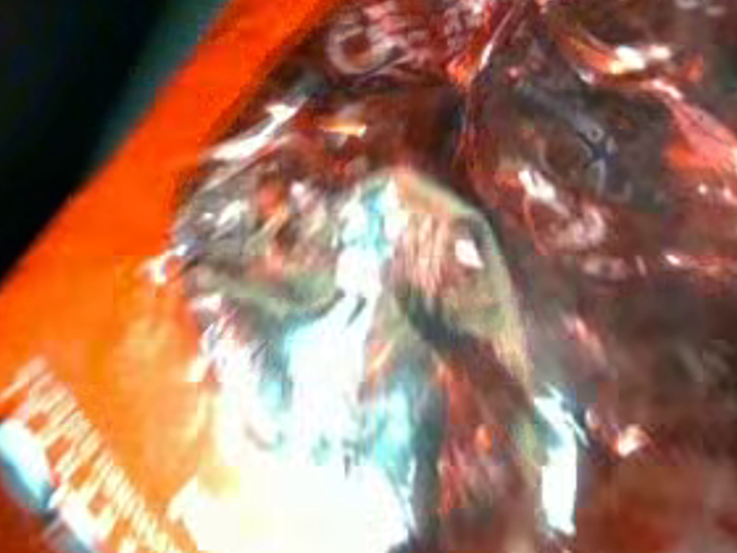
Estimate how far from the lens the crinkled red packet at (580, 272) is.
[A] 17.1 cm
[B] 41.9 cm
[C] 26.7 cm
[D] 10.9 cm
D
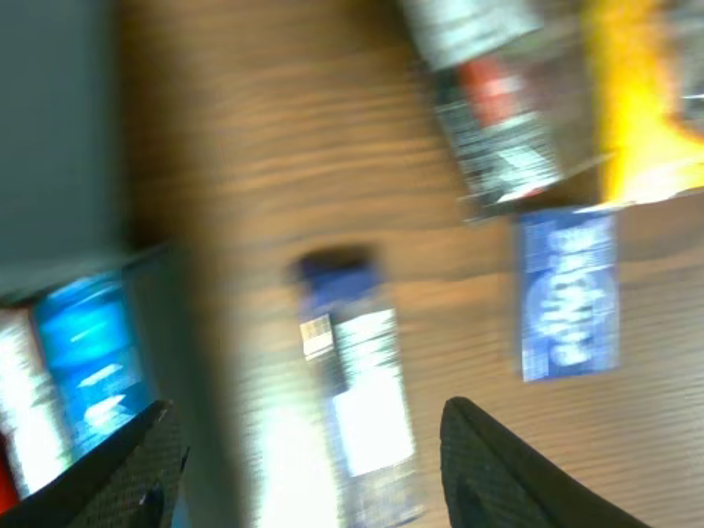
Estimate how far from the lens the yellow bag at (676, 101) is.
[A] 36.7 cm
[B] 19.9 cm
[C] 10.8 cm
B
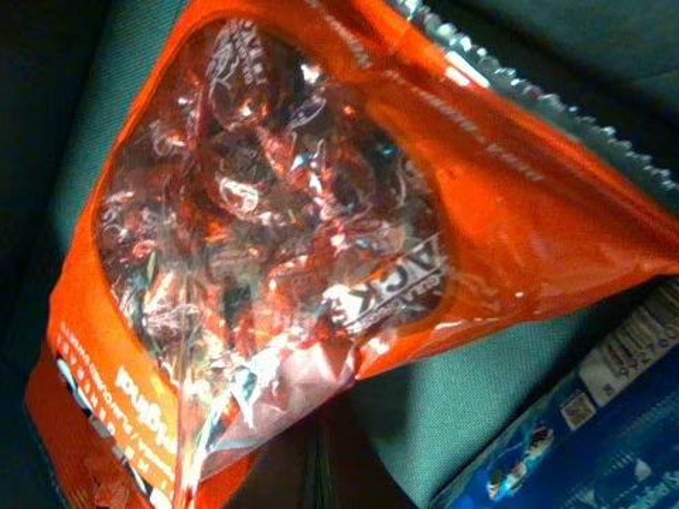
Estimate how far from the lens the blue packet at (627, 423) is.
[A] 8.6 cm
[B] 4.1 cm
A
